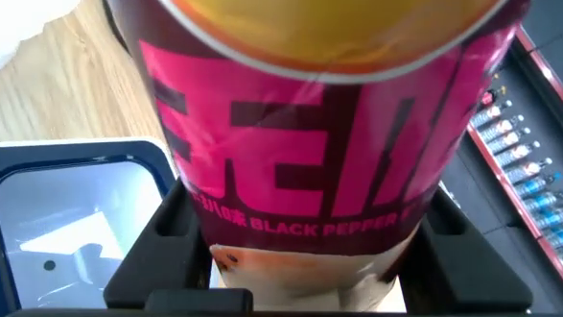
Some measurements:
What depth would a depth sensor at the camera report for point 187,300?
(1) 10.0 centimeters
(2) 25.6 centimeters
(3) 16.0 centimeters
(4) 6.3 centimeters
4

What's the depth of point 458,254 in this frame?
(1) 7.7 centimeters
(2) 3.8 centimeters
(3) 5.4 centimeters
1

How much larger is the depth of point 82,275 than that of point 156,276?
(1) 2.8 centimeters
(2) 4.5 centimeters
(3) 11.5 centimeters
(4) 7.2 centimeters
2

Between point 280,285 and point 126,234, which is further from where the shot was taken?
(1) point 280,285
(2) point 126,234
2

